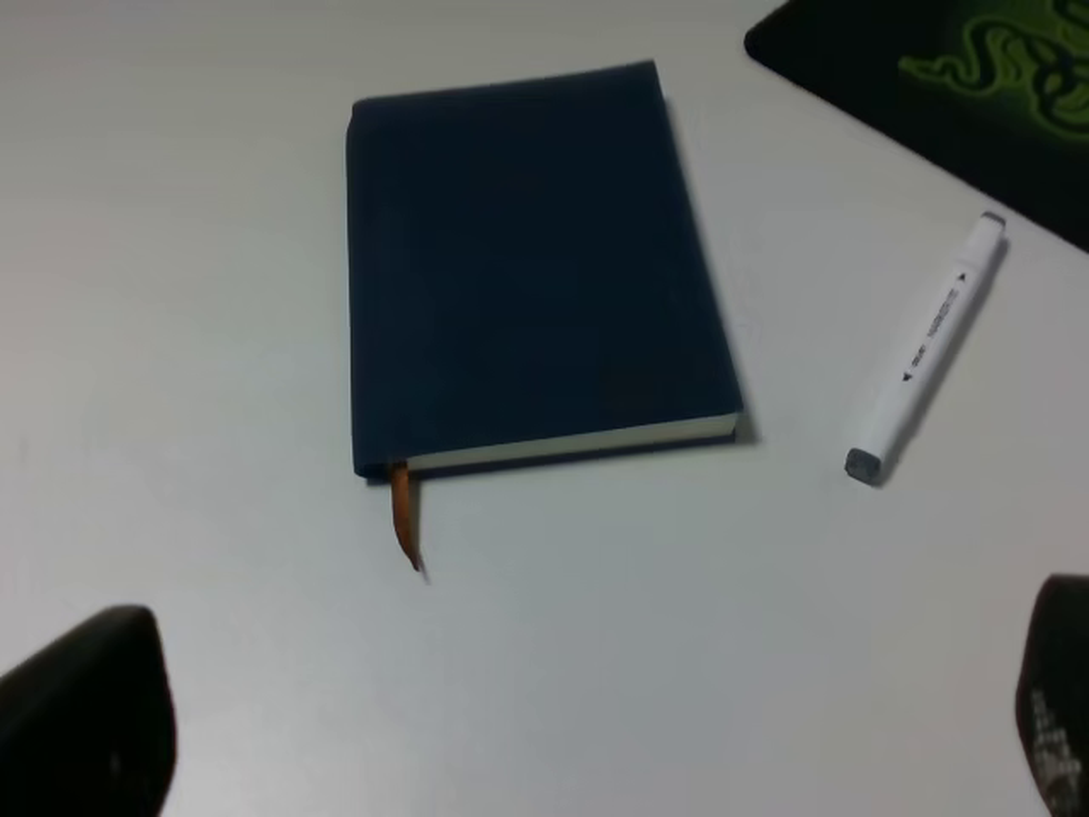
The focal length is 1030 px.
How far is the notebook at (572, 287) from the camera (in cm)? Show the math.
Actual size: about 15.8 cm
Edges: (350, 346), (702, 254)
Apparent size = sqrt((702 - 350)^2 + (346 - 254)^2) = 364 px
Distance = focal length * actual size / apparent size = 1030 * 15.8 / 364 = 44.7 cm
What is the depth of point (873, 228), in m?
0.49
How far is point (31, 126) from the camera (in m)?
0.54
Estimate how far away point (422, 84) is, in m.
0.55
